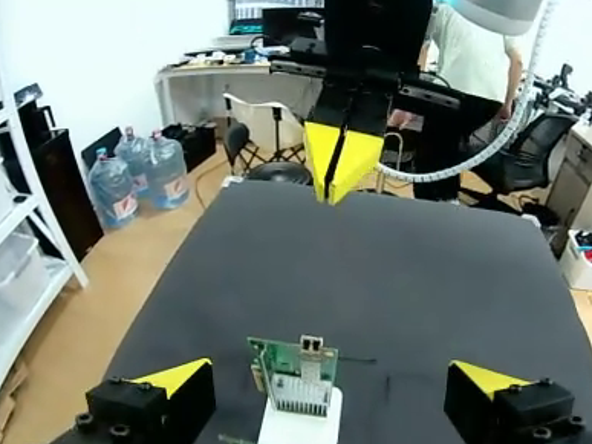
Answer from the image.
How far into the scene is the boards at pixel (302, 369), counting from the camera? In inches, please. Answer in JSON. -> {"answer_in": 8.6}
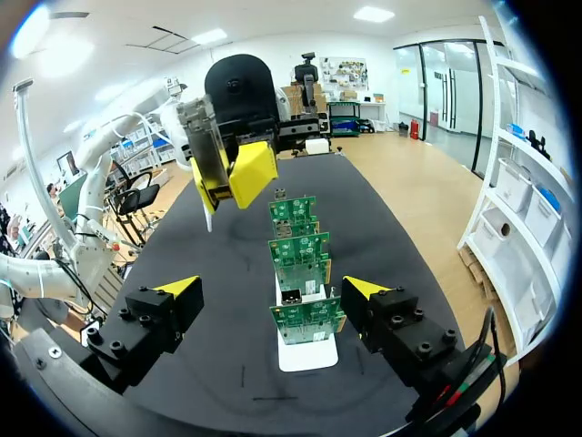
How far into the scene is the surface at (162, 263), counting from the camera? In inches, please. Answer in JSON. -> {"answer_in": 15.7}
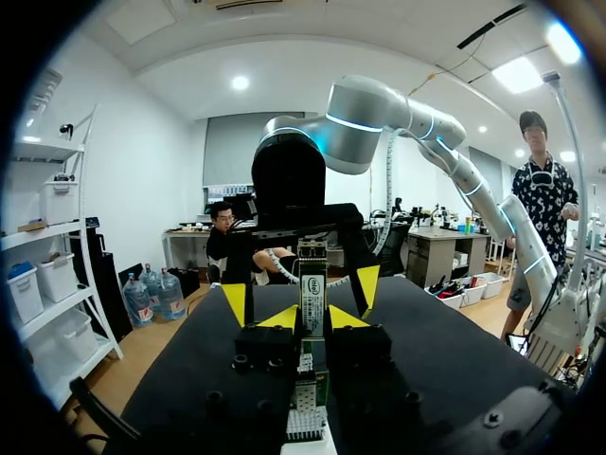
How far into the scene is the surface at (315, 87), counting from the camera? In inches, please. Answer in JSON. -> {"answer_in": 79.1}
